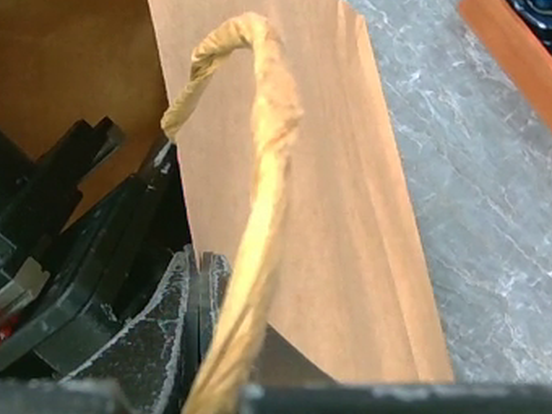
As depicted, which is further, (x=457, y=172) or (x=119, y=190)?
(x=457, y=172)

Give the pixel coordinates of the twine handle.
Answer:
(263,197)

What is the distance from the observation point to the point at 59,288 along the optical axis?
137 mm

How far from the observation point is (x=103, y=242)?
5.78 inches

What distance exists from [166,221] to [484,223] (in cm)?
39.4

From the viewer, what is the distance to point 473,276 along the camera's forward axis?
52.1 centimetres

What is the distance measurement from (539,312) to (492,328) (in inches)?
1.65

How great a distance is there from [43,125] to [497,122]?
1.354 ft

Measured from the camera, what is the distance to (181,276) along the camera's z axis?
0.13 metres

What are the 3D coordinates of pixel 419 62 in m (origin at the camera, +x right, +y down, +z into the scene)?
(0.123, -0.126, 0.560)

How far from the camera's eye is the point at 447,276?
20.36 inches

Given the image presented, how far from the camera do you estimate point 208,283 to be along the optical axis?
0.12 meters

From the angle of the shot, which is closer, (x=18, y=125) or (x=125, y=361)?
(x=125, y=361)

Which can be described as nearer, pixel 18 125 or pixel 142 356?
pixel 142 356

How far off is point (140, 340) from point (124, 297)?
0.06m

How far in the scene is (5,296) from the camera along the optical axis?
0.461 ft

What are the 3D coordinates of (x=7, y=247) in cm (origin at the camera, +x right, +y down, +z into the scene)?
(-6.4, 1.0, 14.5)

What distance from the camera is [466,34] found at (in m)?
0.57
